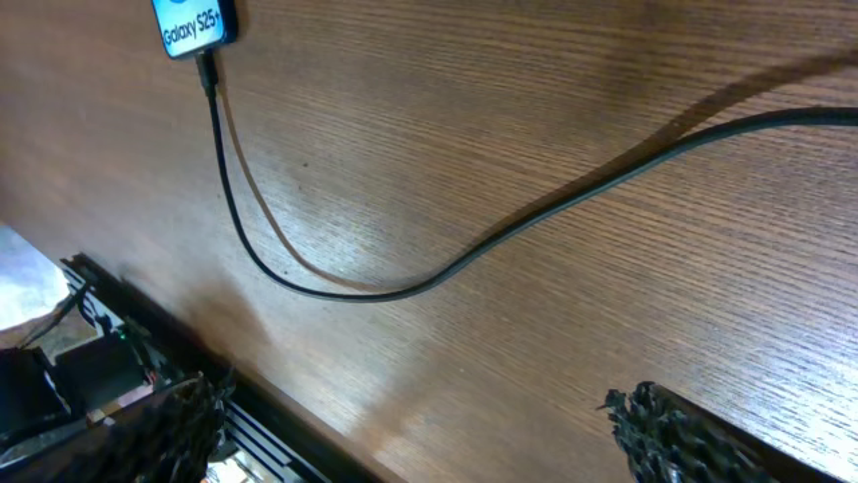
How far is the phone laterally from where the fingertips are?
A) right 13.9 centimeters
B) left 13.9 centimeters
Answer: B
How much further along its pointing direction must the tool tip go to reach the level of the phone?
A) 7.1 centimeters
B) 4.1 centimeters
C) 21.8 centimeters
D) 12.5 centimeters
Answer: C
